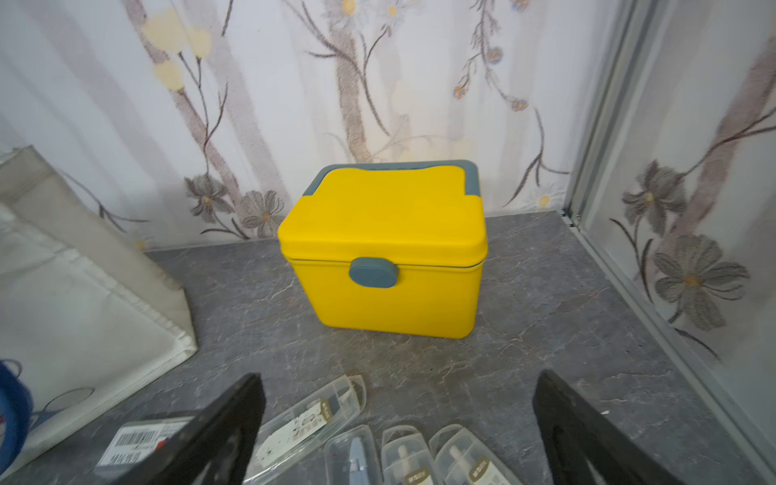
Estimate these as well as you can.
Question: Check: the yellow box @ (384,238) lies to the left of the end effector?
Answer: yes

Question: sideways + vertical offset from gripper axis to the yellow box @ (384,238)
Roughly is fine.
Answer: left: 1 cm; down: 3 cm

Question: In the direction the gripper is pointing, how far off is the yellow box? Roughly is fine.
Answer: 16 cm

